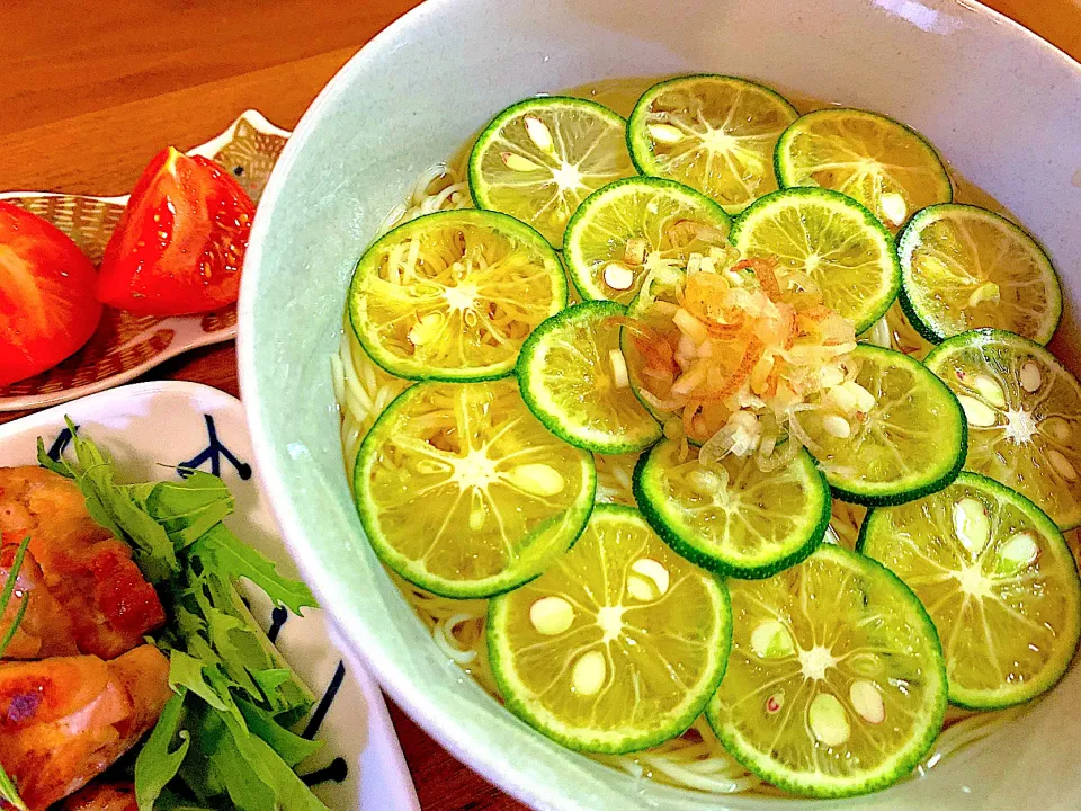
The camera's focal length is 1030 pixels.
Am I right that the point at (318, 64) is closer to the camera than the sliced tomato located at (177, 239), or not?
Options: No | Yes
No
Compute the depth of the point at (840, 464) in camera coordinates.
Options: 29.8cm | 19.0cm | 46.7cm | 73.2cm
19.0cm
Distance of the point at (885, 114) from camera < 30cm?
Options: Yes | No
Yes
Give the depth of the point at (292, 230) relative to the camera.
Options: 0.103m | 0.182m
0.182m
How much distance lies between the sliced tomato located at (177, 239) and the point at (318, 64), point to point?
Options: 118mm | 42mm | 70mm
70mm
